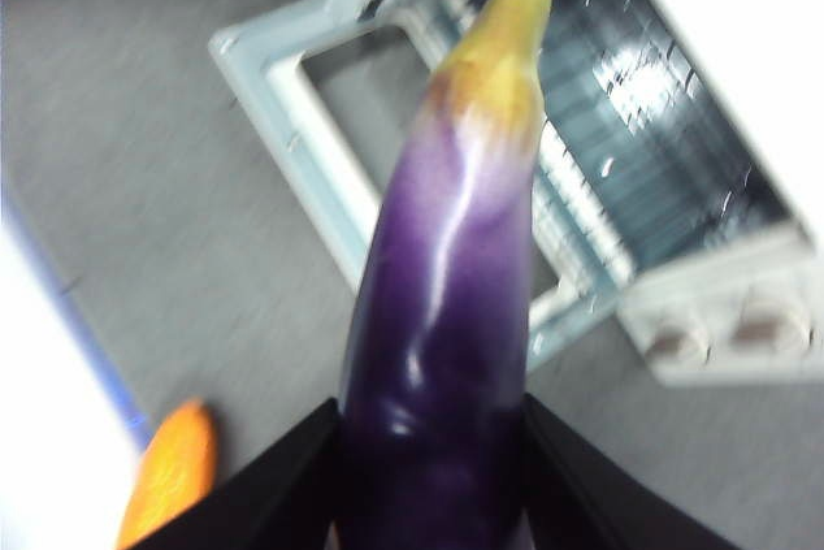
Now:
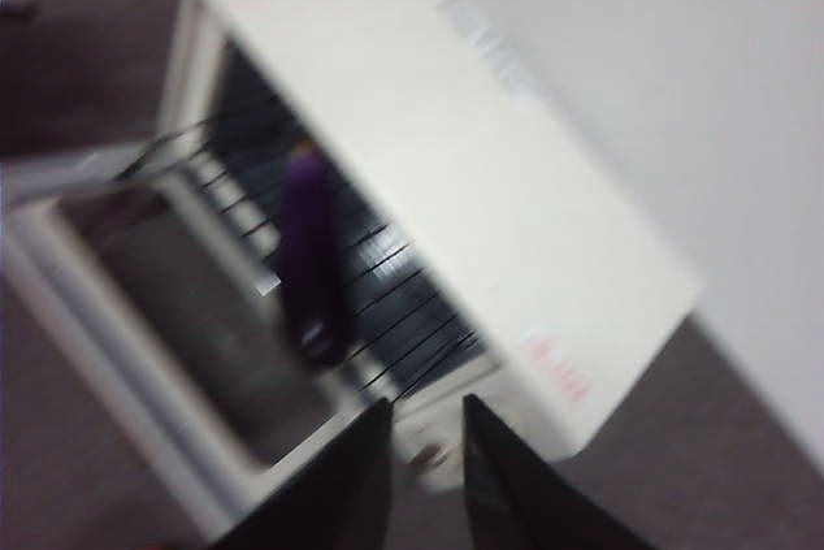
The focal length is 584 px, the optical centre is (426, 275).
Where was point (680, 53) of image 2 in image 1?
out of view
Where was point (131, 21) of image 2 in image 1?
out of view
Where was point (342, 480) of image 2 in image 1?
on the gripper
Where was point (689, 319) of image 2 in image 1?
out of view
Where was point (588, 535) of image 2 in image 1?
on the gripper
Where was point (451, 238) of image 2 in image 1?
[771, 80]
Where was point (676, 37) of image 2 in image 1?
out of view
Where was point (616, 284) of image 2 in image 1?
out of view
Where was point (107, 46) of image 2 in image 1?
out of view
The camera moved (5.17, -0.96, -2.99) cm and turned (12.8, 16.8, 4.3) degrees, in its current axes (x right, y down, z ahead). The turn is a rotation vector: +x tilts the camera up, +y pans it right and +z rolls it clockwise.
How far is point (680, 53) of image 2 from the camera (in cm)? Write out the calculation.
Same point in image 1: out of view, so can't triangulate
Estimated depth ~ 65.5 cm
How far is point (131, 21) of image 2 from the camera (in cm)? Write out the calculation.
Same point in image 1: out of view, so can't triangulate
Estimated depth ~ 55.3 cm
